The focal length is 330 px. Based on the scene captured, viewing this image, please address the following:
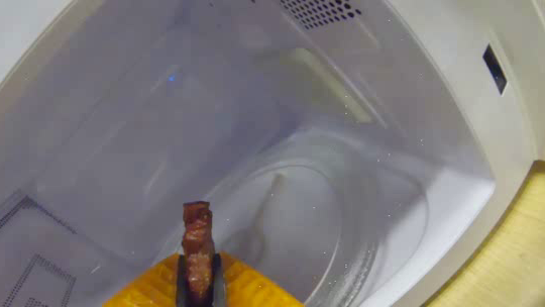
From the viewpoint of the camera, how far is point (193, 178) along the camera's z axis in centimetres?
30.5

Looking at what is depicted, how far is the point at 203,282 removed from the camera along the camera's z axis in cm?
11.7

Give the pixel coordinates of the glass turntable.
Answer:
[324,233]

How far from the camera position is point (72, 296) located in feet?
0.71

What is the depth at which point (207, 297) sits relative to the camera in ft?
0.37

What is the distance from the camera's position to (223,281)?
11.7cm

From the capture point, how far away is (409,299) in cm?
14.2

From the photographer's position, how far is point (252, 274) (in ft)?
0.42

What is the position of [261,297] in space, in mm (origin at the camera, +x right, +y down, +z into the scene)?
(-1, 59, 108)

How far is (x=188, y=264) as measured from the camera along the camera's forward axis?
0.12 metres
